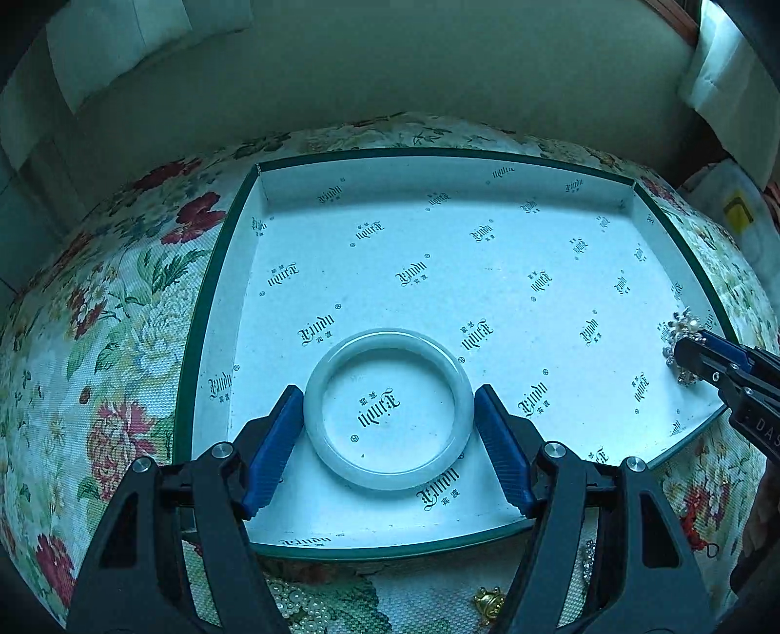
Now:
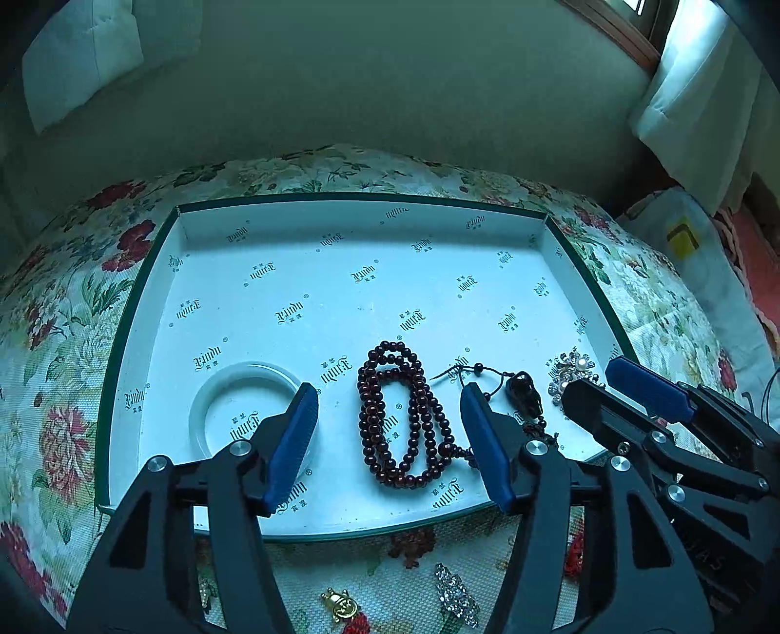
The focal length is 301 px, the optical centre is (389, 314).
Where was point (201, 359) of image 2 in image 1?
[309, 331]
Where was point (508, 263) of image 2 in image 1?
[607, 228]
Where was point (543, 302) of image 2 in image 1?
[643, 267]
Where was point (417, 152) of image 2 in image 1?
[487, 121]
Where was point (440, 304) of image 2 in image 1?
[562, 265]
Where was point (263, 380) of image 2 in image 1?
[397, 350]
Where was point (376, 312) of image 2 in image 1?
[505, 273]
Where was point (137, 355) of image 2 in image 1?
[222, 330]
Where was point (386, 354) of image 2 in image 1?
moved
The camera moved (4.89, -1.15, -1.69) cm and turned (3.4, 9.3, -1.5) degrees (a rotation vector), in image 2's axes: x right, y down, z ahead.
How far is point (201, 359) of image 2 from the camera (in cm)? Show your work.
Same point in image 1: (309, 331)
Lens distortion: too large to triangulate
Estimated depth ≈ 15.0 cm
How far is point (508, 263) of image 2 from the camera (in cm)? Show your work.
Same point in image 1: (607, 228)
Lens distortion: too large to triangulate
Estimated depth ≈ 24.7 cm
